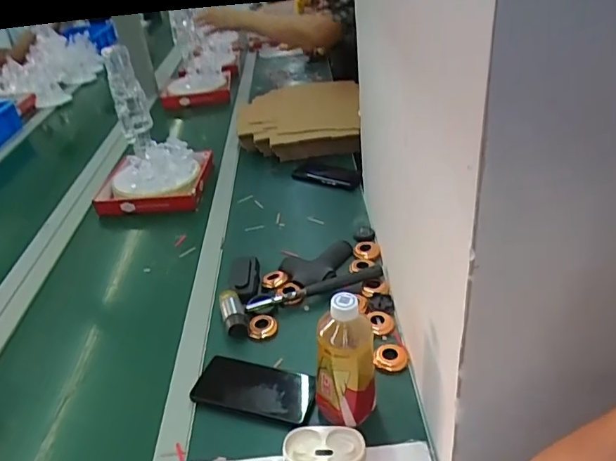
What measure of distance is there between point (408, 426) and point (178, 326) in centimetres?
44.8

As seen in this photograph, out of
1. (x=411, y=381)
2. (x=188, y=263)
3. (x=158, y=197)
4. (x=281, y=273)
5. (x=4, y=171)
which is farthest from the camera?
(x=4, y=171)

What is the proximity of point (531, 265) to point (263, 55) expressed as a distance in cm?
193.1

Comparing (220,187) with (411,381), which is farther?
(220,187)

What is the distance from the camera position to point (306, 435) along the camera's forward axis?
24.31 inches

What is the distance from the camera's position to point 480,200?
0.347 metres

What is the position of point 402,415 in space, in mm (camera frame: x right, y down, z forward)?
(120, 235, 644)

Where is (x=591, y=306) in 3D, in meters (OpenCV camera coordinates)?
(0.230, 0.062, 0.413)

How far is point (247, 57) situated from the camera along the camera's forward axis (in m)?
2.149

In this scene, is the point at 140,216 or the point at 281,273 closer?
the point at 281,273

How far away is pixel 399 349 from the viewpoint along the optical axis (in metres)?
0.721

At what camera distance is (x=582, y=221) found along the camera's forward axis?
36.9 cm

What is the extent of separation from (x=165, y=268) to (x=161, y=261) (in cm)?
2.0

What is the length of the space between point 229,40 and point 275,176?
3.642 ft

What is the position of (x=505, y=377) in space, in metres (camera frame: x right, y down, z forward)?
(0.172, 0.129, 0.443)

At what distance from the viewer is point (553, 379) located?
0.441m

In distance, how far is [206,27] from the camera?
1782mm

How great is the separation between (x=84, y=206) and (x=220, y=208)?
31.6 centimetres

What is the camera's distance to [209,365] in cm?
72.6

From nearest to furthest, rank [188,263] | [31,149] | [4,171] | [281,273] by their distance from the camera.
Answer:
[281,273], [188,263], [4,171], [31,149]

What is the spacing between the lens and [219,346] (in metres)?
0.758

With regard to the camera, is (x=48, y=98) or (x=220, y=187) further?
(x=48, y=98)

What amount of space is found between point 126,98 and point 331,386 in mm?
805
